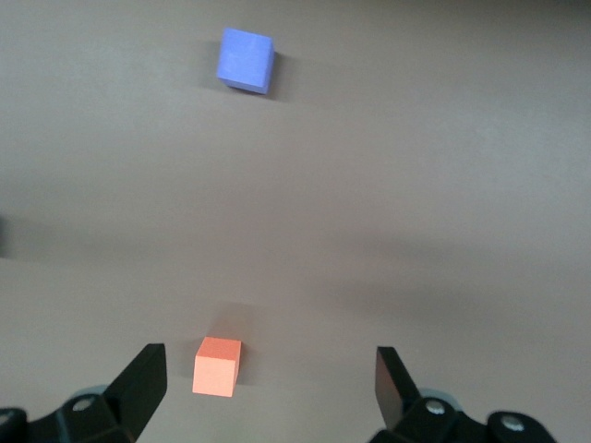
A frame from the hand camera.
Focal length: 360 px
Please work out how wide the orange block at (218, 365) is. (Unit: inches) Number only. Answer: 2.6
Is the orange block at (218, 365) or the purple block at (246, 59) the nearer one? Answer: purple block
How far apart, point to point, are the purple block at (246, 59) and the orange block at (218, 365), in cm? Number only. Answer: 42.9
